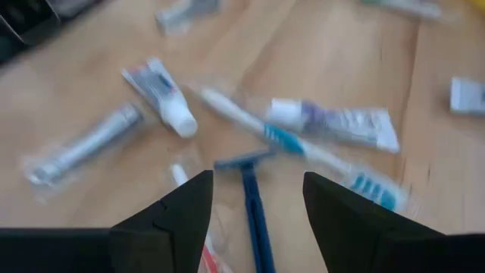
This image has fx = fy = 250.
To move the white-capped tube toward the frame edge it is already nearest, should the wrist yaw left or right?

right

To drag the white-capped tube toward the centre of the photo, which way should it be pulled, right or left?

right

